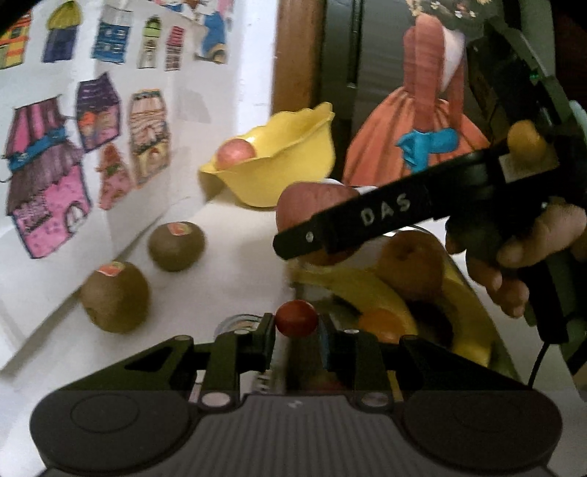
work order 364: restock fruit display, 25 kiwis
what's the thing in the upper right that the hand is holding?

it's a black handheld power tool with black & decker written on it.

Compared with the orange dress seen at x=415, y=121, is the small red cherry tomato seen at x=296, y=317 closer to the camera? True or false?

True

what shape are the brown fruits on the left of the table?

roundish, slightly oval

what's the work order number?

the work order number is 364.

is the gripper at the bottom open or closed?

it's partly open, with a finger on each side of a small red round thing.

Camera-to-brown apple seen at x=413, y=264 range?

8.1 inches

